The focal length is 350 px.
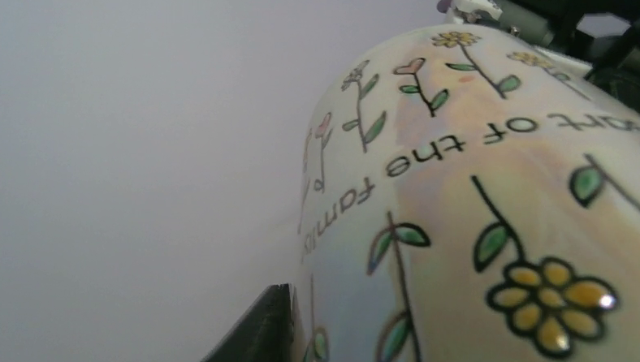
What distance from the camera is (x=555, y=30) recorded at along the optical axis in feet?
0.64

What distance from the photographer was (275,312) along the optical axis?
0.08 meters

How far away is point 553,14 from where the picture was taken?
0.19 meters

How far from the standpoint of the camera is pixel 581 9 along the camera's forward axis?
18.6 cm

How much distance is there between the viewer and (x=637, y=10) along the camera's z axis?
175mm

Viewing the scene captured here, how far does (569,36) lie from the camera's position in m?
0.19

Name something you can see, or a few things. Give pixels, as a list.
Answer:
- mug (479, 228)
